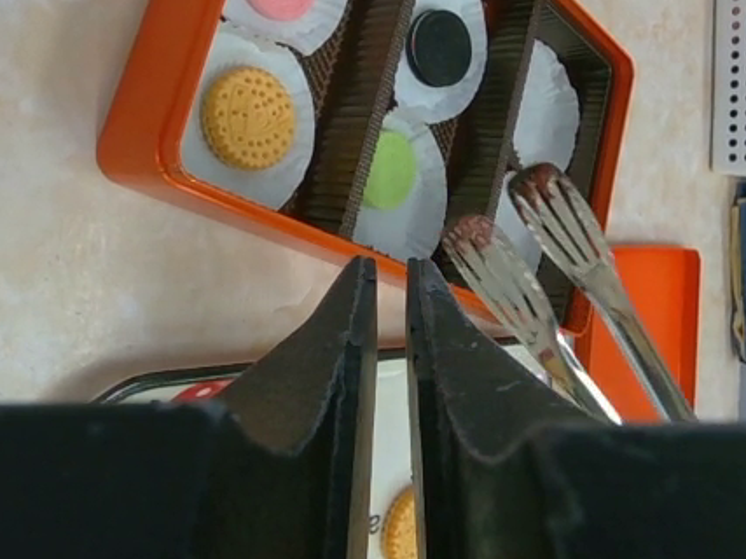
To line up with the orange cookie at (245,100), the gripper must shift left.
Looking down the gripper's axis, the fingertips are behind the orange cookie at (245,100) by 172 mm.
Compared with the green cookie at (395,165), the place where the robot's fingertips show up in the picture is lower.
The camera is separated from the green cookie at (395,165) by 425 mm.
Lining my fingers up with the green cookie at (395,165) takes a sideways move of 3 mm right.
